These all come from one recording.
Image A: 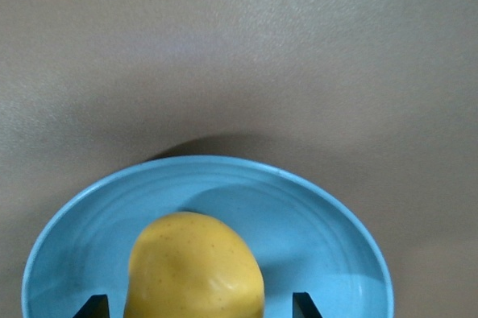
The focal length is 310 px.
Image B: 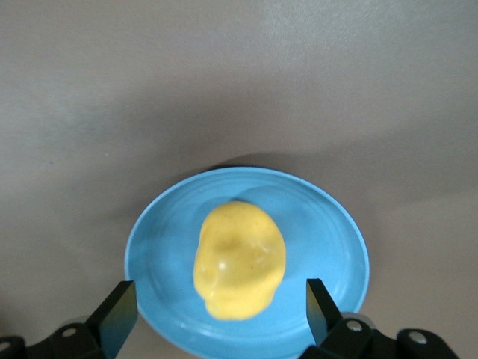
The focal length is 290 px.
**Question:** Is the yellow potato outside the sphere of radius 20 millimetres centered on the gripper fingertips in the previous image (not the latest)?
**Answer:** yes

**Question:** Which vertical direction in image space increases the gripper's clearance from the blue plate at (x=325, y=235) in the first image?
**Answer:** down

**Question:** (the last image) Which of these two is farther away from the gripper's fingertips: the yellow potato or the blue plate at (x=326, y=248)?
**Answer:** blue plate

